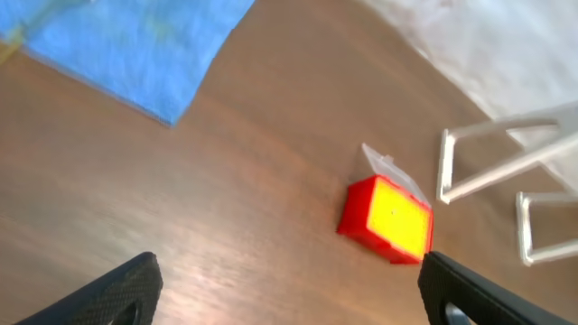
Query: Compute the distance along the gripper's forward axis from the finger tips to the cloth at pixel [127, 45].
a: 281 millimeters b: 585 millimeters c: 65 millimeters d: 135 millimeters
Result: a
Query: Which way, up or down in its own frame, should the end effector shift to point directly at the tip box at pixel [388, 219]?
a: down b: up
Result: a
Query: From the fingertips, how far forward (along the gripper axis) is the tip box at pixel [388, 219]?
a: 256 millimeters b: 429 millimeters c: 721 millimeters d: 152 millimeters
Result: a
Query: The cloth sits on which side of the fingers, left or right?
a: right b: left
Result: b
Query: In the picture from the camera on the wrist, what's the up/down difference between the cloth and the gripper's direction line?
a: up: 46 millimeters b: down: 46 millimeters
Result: a
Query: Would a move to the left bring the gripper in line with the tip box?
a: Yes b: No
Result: b
